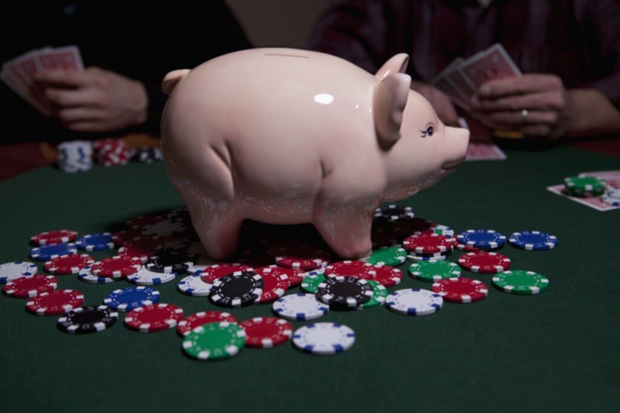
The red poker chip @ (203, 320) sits 58 centimeters from the camera.
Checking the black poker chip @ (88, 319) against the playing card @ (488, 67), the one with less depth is the black poker chip.
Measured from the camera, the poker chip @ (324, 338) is 55 centimeters away.
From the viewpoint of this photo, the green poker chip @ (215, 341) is 55 centimeters away.
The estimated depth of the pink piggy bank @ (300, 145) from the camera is 61 centimeters.
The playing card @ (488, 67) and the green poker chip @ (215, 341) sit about 68 centimeters from each other.
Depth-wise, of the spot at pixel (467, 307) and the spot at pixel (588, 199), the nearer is the spot at pixel (467, 307).
